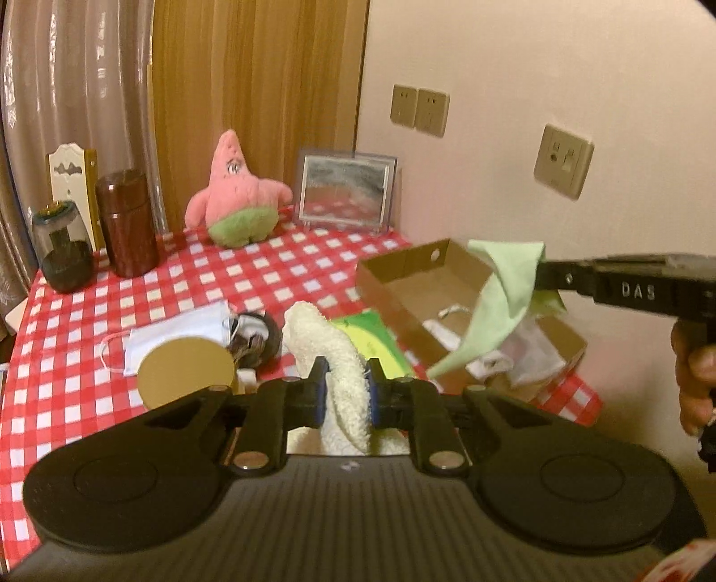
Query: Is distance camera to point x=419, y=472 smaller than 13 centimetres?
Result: Yes.
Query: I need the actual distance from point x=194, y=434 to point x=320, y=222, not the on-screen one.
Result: I get 70.2 centimetres.
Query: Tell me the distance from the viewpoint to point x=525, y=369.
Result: Roughly 41.9 centimetres from the viewpoint.
